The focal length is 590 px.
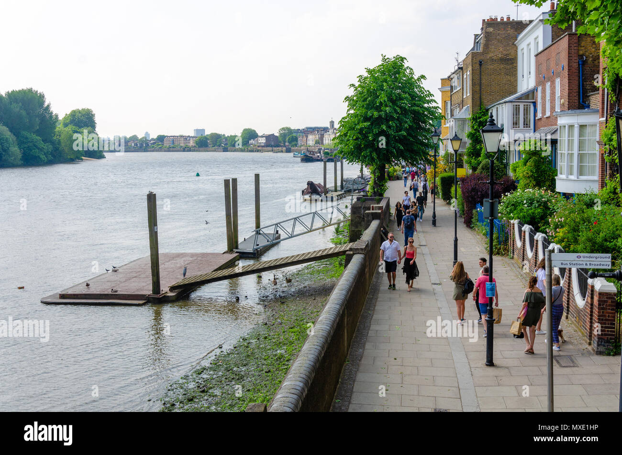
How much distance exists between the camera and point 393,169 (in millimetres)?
42469

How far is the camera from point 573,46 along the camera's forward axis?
87.0ft

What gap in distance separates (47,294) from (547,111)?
1060 inches

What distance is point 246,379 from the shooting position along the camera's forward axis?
13914 mm

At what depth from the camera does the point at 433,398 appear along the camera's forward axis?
9344mm

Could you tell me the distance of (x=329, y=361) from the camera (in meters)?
8.95

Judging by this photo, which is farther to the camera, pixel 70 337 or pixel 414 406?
pixel 70 337

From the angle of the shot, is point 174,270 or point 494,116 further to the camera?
point 494,116

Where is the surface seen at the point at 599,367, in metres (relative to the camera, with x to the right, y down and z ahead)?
(5.14, 2.50, 10.46)

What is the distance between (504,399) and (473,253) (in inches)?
543

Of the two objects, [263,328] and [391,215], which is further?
[391,215]

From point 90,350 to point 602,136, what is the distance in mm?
18828

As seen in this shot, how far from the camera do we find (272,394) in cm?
1240

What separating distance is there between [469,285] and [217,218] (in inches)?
1630

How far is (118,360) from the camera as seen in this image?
17.0 m

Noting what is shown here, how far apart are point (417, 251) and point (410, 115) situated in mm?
13000

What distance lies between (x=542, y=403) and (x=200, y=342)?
443 inches

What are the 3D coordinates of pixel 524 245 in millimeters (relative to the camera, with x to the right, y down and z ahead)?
(6943, 592, 19125)

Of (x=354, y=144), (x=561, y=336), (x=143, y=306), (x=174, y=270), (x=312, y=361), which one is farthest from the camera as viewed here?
(x=354, y=144)

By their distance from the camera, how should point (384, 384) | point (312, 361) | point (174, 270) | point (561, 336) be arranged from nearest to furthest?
point (312, 361) → point (384, 384) → point (561, 336) → point (174, 270)

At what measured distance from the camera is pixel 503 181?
28.4 meters

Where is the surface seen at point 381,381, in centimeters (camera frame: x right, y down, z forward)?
(120, 263, 1004)

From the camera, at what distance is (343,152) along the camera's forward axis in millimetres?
35031
